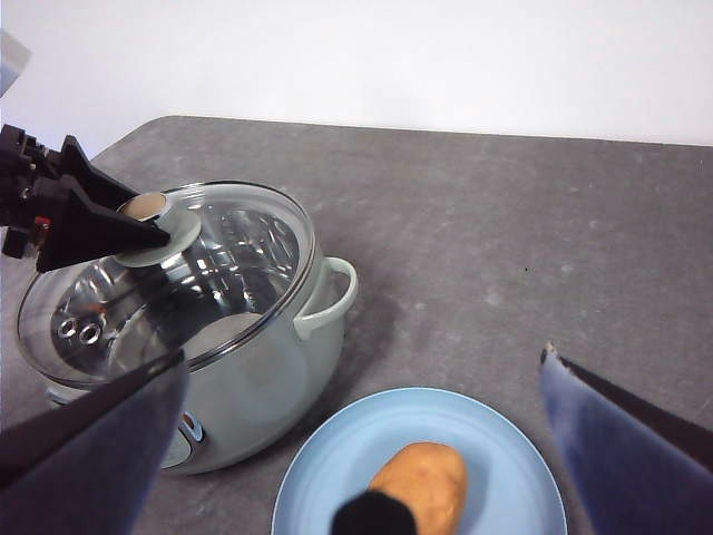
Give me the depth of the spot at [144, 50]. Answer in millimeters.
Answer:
907 mm
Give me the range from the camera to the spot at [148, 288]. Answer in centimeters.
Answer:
48.8 cm
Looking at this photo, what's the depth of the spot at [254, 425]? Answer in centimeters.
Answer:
37.7 cm
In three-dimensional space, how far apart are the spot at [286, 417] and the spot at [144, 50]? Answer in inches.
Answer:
31.2 in
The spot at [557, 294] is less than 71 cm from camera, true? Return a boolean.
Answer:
true
